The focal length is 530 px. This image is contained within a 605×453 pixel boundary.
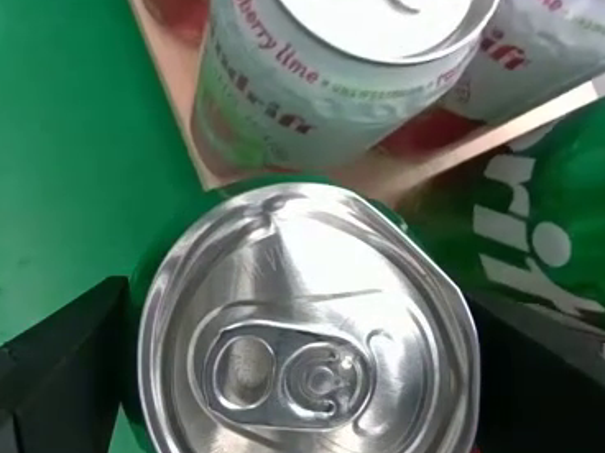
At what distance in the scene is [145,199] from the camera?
25.5cm

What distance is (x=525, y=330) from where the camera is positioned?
3.26 inches

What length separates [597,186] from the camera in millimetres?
124

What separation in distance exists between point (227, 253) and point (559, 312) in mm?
103

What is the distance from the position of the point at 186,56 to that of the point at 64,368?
0.589ft

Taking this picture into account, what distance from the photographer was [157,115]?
26.2 cm

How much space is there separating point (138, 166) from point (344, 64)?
0.173 metres

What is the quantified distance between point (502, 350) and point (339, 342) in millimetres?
25

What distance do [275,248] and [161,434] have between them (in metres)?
0.032

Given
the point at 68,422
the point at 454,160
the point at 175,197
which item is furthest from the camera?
the point at 175,197

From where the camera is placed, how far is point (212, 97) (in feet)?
0.497

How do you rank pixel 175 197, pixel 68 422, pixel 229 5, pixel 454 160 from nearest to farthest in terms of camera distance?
1. pixel 68 422
2. pixel 229 5
3. pixel 454 160
4. pixel 175 197

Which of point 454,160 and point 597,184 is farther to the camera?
point 454,160

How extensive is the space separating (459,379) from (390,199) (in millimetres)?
153

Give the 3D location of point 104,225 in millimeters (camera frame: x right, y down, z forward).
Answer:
(-95, 0, 248)

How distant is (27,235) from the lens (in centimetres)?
23.8

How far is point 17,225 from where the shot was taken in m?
0.237

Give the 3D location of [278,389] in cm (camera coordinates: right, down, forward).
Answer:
(-0.4, 2.4, 7.9)

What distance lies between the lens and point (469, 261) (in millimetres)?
167

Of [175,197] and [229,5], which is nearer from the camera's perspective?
[229,5]

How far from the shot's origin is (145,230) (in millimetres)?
253

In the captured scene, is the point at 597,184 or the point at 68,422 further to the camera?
the point at 597,184

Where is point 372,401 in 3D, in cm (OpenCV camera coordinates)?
(1.0, 2.6, 8.3)
